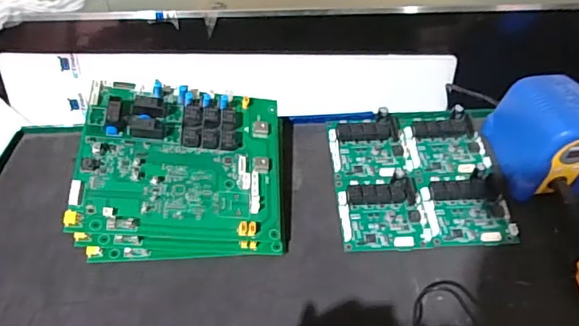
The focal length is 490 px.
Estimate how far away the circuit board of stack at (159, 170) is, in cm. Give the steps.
Edge pixels: (75, 160), (280, 160)
Real size ~ 21.0 cm
Apparent size = 280 - 75 = 205 px
Distance = focal length * real size / apparent size = 490 * 21.0 / 205 = 50.2 cm
